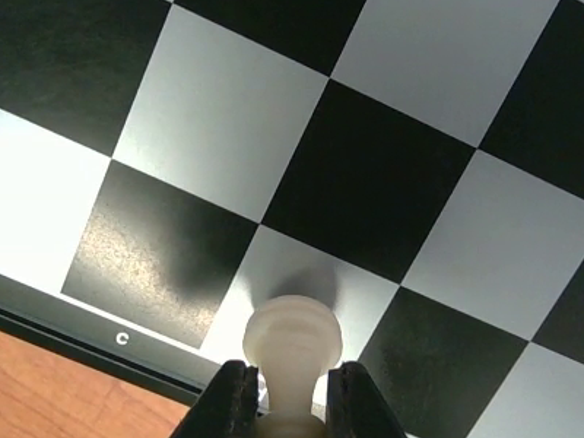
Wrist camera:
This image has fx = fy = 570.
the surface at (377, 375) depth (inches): 5
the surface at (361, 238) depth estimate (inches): 5
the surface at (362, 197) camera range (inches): 4
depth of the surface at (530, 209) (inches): 4
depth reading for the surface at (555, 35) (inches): 4
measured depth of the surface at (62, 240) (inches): 5
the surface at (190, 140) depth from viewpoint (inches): 4
